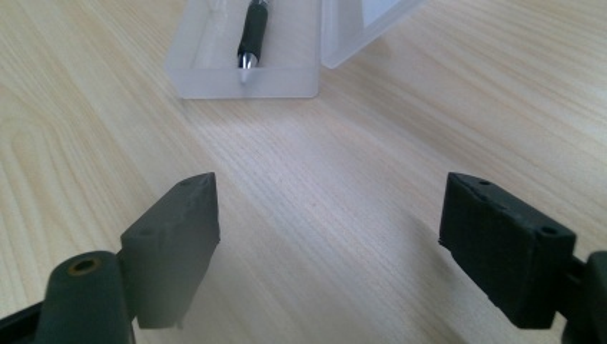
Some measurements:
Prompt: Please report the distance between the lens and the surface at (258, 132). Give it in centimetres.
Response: 14.3

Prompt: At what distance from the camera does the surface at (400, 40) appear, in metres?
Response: 0.167

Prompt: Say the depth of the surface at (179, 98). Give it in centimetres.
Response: 15.7

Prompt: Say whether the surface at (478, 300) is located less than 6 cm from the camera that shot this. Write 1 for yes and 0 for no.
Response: 0

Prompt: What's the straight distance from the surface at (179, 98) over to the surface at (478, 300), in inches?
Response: 6.1

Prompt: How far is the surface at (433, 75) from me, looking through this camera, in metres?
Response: 0.154

